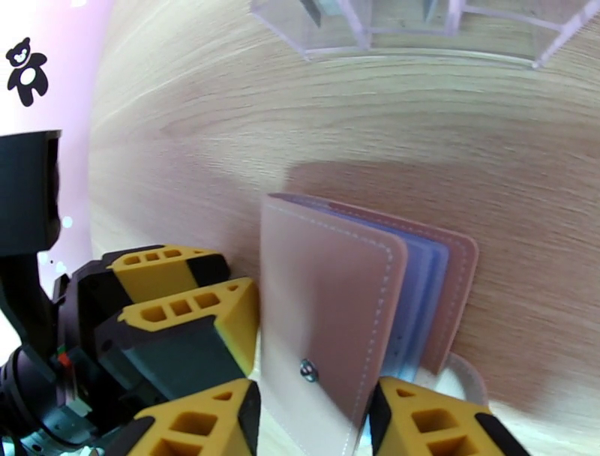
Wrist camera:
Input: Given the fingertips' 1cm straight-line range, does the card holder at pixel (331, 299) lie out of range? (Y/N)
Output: Y.
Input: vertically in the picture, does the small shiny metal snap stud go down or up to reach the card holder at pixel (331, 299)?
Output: up
